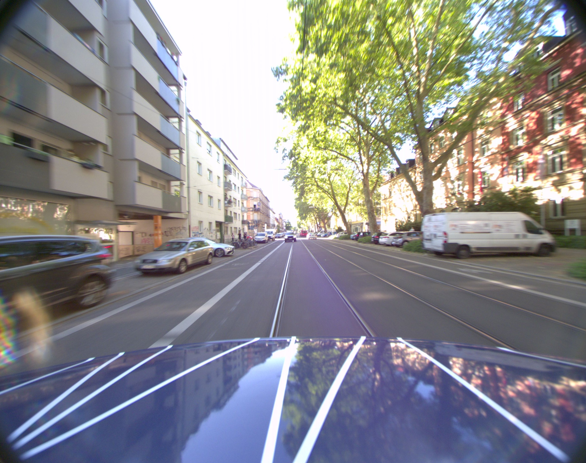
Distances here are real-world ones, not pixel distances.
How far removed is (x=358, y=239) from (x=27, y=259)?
27.6 m

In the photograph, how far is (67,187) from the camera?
28.5ft

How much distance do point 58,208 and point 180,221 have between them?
11.4 meters

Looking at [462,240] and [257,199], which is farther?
[257,199]

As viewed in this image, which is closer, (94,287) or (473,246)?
(94,287)

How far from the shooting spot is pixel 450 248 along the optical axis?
1052 cm

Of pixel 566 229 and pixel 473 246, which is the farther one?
pixel 566 229

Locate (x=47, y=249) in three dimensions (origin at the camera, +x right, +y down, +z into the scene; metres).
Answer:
(-5.00, 0.32, 4.17)

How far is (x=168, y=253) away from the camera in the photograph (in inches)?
358

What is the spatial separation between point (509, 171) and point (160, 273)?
86.5ft

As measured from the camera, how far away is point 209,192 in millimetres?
26078

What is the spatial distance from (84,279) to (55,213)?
27.5ft

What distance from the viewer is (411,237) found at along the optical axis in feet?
58.3

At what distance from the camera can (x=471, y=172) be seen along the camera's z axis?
78.8 ft

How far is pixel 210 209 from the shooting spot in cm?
2648

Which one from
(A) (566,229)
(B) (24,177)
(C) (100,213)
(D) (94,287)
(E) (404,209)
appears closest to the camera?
(D) (94,287)

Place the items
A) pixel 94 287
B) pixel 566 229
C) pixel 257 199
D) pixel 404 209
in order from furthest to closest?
pixel 257 199 → pixel 404 209 → pixel 566 229 → pixel 94 287

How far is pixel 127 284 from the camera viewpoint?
763 cm

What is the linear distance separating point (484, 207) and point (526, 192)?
251 cm

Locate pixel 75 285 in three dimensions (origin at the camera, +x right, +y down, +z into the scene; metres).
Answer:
(-4.70, 1.12, 4.42)

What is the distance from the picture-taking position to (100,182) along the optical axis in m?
10.2

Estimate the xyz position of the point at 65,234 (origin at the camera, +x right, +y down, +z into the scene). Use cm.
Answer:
(-1112, 3, 1001)

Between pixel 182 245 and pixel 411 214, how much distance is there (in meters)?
38.5
